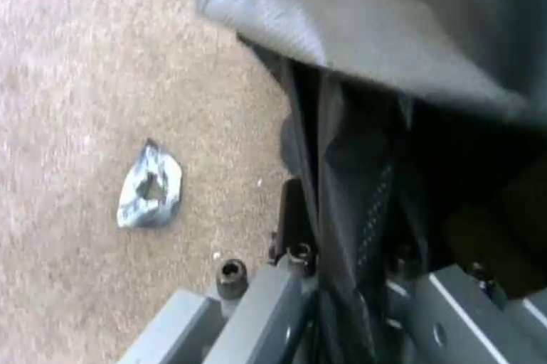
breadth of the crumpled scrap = 5.0 centimetres
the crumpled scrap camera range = 31.4 centimetres
